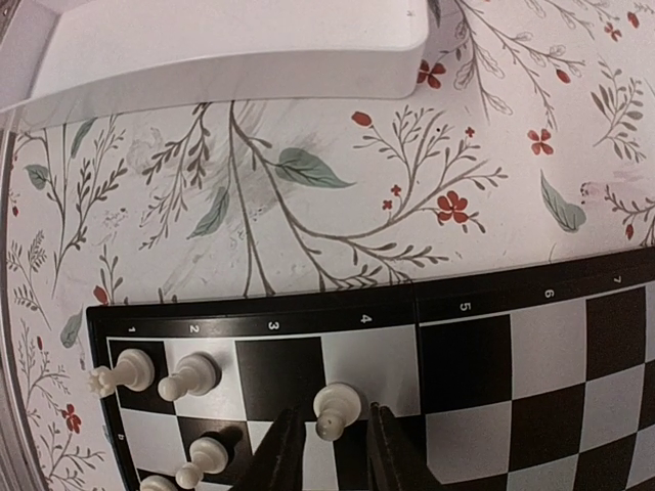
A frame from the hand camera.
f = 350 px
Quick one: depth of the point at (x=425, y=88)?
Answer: ~13.0 cm
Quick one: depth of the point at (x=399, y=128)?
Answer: ~13.1 cm
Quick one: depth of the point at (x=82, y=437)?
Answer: ~14.6 cm
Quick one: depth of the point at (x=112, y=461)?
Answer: ~14.3 cm
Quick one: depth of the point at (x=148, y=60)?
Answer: ~15.0 cm
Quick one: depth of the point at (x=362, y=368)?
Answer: ~11.1 cm
